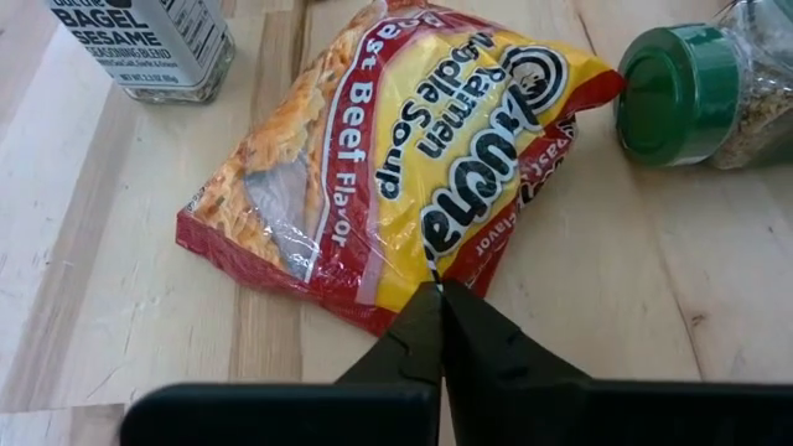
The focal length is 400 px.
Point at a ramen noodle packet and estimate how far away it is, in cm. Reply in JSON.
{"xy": [362, 200], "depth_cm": 11.7}
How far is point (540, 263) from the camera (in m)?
0.14
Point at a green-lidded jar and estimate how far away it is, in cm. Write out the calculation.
Location: (703, 109)
Edge pixels: (703, 24), (703, 160)
Apparent size = 160 - 24 = 136 px
Real size ≈ 4.3 cm
Distance = focal length * real size / apparent size = 400 * 4.3 / 136 = 12.6 cm
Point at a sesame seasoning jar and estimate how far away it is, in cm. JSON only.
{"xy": [157, 42], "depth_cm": 15.2}
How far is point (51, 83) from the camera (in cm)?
20.7
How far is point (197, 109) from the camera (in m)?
0.19
